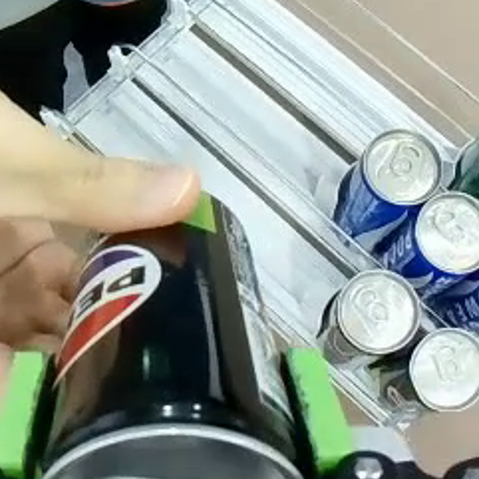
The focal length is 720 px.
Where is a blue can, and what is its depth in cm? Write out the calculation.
Location: (396, 175)
Endpoints: (360, 159), (412, 211)
Span in the image = √((412 − 360)² + (211 − 159)²) = 74 px
Actual span ≈ 4.6 cm
Depth = focal length × actual span ÷ span in the image = 720 × 4.6 ÷ 74 = 44.8 cm
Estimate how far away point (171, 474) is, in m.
0.105
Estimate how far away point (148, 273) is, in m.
0.148
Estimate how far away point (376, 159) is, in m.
0.433
